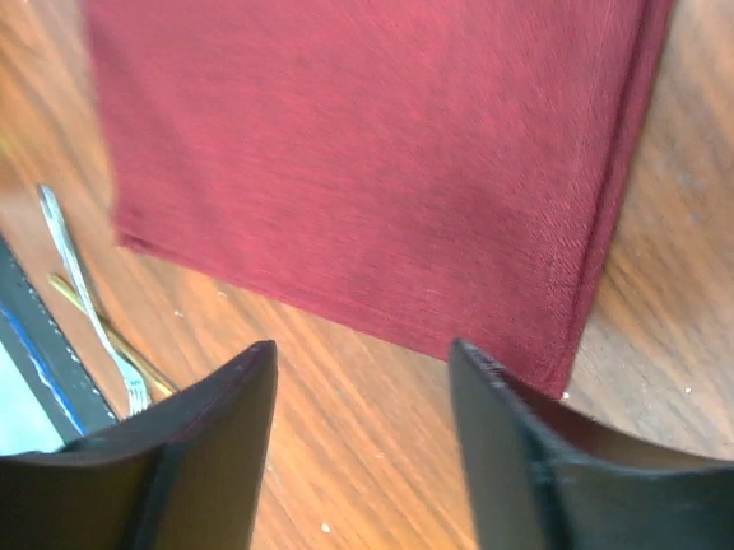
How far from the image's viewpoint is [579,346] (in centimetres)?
16.9

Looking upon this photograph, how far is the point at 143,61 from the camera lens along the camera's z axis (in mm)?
240

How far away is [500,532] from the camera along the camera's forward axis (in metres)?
0.094

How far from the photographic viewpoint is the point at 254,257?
0.242m

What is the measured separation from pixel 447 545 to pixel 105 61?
0.968 feet

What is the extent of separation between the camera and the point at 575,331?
0.543 feet

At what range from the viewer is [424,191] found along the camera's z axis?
179 millimetres

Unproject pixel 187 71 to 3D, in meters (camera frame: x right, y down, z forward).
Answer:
(-0.080, -0.091, 0.226)

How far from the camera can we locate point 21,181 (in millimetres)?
355

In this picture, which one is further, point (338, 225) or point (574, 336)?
point (338, 225)

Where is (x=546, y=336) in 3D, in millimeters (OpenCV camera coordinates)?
(61, 21, 171)

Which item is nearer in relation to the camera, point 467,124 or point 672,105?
point 672,105

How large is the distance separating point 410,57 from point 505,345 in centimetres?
10.4

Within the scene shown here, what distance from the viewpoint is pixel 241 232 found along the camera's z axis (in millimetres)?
241

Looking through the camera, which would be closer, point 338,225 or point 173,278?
point 338,225

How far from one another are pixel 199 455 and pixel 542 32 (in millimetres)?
140

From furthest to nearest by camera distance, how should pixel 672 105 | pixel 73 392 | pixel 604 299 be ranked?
pixel 73 392 → pixel 604 299 → pixel 672 105

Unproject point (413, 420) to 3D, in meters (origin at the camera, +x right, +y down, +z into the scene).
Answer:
(0.021, 0.065, 0.221)

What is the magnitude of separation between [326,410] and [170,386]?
136 mm

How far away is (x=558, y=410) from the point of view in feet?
0.299

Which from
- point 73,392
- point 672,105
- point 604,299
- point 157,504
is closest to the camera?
point 157,504

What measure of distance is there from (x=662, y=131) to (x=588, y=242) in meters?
0.036

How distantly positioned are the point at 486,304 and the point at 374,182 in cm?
6.1
